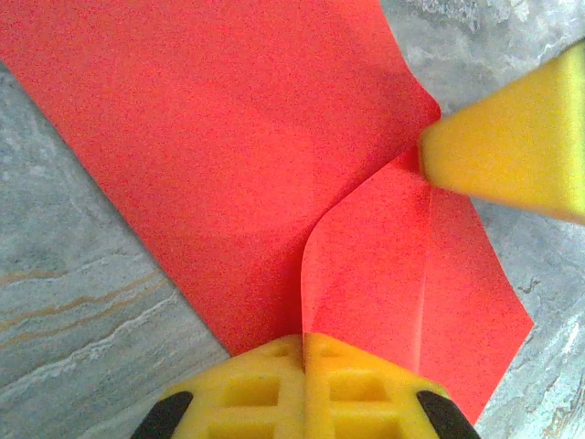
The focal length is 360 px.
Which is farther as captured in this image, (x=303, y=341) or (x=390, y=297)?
(x=390, y=297)

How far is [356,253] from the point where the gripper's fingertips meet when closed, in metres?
0.032

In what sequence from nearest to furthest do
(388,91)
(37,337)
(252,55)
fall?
1. (37,337)
2. (252,55)
3. (388,91)

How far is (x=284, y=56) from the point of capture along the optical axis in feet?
0.311

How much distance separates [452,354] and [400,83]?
93 millimetres

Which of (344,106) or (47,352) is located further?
(344,106)

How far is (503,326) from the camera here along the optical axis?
5.49 inches

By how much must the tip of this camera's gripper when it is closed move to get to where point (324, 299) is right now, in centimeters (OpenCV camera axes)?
(0.6, -1.3, 0.5)

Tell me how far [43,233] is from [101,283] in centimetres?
1.4

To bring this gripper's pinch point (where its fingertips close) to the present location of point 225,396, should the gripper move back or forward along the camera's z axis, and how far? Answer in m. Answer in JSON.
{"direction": "back", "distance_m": 0.027}

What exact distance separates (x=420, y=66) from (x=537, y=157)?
0.060 metres

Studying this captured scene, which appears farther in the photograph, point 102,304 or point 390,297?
point 390,297

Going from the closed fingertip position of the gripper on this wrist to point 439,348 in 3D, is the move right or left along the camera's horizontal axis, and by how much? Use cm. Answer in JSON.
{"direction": "right", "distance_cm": 4.7}

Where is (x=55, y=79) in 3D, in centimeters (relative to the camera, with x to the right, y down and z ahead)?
(-4.8, -2.8, 7.0)

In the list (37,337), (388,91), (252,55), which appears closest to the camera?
(37,337)

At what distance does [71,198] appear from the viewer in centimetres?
7.1

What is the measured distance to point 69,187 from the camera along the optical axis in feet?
0.232

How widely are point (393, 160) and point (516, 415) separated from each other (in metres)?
0.120

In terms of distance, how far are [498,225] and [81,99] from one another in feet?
0.472

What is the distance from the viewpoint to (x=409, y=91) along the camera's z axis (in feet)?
0.378

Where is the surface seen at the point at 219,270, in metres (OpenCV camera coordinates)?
(-0.018, 0.012, 0.085)

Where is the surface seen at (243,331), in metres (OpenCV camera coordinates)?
(-0.013, 0.027, 0.087)

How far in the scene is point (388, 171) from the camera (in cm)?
10.8

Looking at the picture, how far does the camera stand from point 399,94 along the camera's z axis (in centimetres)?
11.3

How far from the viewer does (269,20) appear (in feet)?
0.305

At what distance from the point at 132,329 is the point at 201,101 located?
5.3 cm

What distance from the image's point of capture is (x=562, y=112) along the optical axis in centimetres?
7.2
